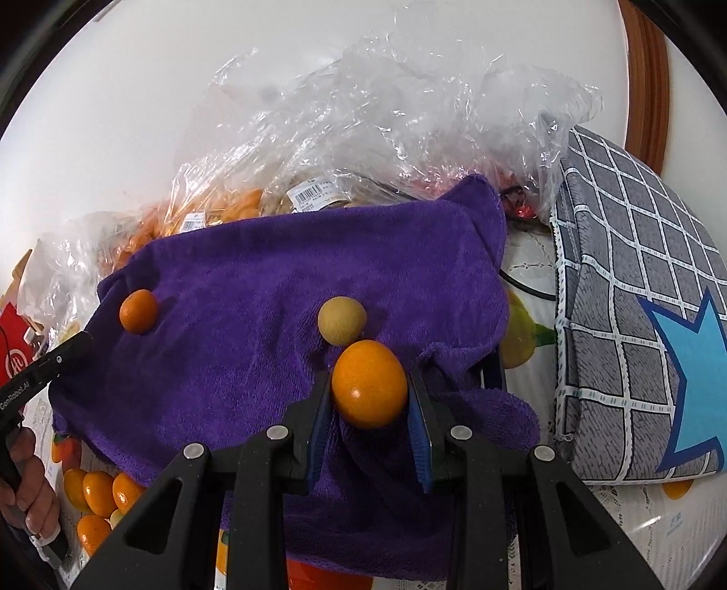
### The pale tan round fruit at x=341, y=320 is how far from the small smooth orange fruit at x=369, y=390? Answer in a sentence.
The distance is about 2.0 inches.

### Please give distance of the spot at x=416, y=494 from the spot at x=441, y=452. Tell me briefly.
Best guess: 1.6 inches.

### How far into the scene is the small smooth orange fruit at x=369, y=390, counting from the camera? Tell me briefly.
4.0 inches, roughly.

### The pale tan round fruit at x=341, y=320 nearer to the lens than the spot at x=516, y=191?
yes

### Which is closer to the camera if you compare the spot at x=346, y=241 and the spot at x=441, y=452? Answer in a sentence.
Pretty sure it's the spot at x=441, y=452.

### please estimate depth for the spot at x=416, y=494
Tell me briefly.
3.7 inches.

